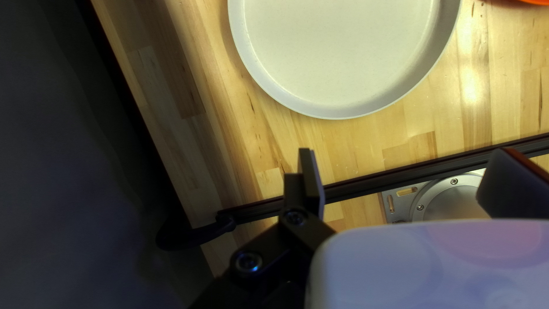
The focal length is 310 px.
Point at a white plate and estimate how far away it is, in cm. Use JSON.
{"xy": [337, 52], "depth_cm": 36.0}
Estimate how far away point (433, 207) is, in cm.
40.5
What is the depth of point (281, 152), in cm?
41.1
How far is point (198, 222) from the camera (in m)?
0.454
